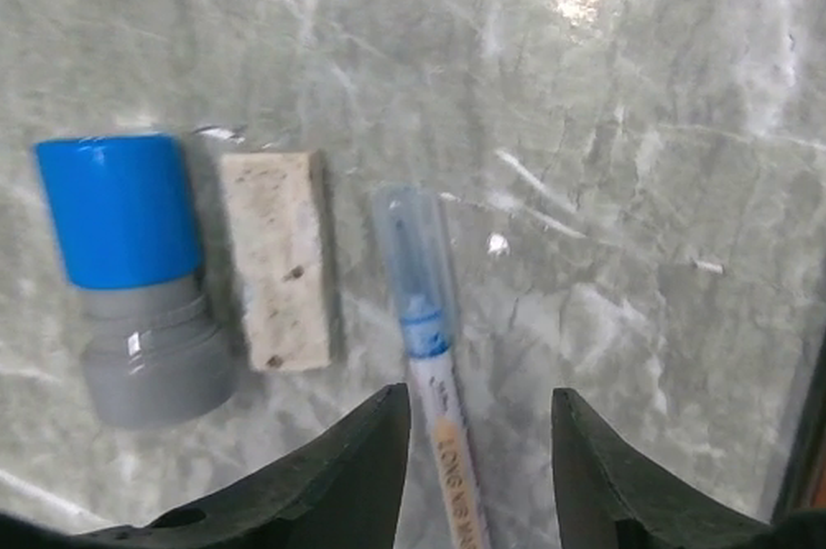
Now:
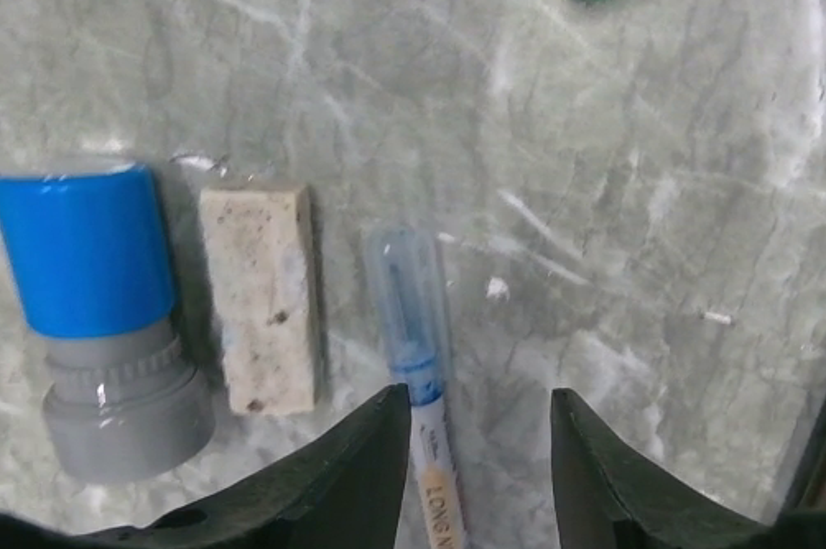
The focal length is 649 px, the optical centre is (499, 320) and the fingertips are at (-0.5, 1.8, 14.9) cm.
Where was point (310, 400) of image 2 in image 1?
[326, 354]
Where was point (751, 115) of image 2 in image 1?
[726, 68]
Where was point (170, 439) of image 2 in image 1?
[195, 388]
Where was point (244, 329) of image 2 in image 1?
[263, 285]
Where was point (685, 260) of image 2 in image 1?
[674, 211]
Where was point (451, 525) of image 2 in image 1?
[464, 479]
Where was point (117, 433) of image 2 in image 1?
[148, 378]
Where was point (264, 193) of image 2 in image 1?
[279, 153]
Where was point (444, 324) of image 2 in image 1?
[450, 281]
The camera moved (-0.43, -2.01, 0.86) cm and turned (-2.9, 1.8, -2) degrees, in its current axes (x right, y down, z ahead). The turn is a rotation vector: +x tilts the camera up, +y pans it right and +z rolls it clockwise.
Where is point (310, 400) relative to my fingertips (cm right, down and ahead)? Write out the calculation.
In image 1: (326, 354)
Lens distortion: small
With the camera's turn undone = (326, 354) rotated by (2.9, -1.8, 2) degrees = (304, 315)
Disparity in y = 315 − 400 = -85 px
Pixels from centre = 315 − 320 = -5 px
Depth = (focal length × move down − pixels from centre × move ahead) / disparity = (649 × (-2.01) − (-5) × 0.86) / (-85) = (-1304.49 − (-4.3)) / (-85) = -1300.19 / (-85) = 15.3 cm
Right of the camera = (x − centre x) × depth / focal length = (310 − 499) × 15.3 / 649 = -4.5 cm
Down from the camera = (y − centre y) × depth / focal length = (400 − 320) × 15.3 / 649 = 1.9 cm
Offset = (right, down, depth) − fingertips = (-4.5, 1.9, 15.3) − (-0.5, 1.8, 14.9) = (-4.0, 0.1, 0.4) cm
Between the fingers? maybe
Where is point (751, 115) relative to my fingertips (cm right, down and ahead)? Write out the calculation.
In image 1: (726, 68)
Lens distortion: small
With the camera's turn undone = (726, 68) rotated by (2.9, -1.8, 2) degrees = (717, 40)
Disparity in y = 40 − 115 = -75 px
Pixels from centre = 40 − 320 = -280 px
Depth = (focal length × move down − pixels from centre × move ahead) / disparity = (649 × (-2.01) − (-280) × 0.86) / (-75) = (-1304.49 − (-240.8)) / (-75) = -1063.69 / (-75) = 14.2 cm
Right of the camera = (x − centre x) × depth / focal length = (751 − 499) × 14.2 / 649 = 5.5 cm
Down from the camera = (y − centre y) × depth / focal length = (115 − 320) × 14.2 / 649 = -4.5 cm
Offset = (right, down, depth) − fingertips = (5.5, -4.5, 14.2) − (-0.5, 1.8, 14.9) = (6.0, -6.3, -0.7) cm
Between the fingers? no
